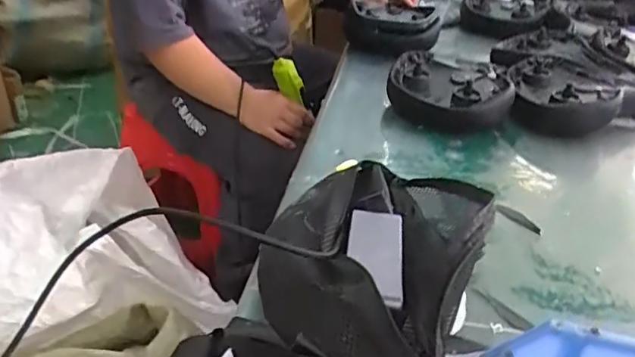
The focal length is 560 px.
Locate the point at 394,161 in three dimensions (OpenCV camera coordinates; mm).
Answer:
(101, -22, 743)

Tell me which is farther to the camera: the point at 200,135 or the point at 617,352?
the point at 200,135

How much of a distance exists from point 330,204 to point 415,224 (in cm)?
10.3

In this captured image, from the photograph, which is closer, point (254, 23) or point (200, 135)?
point (200, 135)

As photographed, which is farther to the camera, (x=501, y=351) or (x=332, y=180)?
(x=332, y=180)

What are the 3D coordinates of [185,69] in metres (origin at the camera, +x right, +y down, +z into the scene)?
(-0.263, -0.218, 1.123)

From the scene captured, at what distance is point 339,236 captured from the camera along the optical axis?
0.504m

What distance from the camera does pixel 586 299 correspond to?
21.13 inches

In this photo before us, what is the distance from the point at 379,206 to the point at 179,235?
109.4 centimetres

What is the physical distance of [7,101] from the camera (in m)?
2.539

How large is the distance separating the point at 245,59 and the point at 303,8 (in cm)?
108.6

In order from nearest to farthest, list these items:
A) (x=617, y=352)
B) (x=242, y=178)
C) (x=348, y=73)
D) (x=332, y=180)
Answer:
(x=617, y=352), (x=332, y=180), (x=348, y=73), (x=242, y=178)

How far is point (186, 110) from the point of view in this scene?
122.6 cm

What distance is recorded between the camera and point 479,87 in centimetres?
86.1

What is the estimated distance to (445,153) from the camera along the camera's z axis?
79.5cm

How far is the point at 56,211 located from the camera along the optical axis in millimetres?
1272

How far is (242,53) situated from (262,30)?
0.731 feet

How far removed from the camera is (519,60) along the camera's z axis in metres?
1.003

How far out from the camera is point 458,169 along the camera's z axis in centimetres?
75.7

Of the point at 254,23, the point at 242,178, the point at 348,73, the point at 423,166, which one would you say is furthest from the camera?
the point at 254,23

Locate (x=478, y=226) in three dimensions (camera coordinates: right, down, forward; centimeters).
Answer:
(12.8, 3.8, 44.7)

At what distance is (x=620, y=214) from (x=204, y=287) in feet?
2.980

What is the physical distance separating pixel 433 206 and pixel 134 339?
20.82 inches
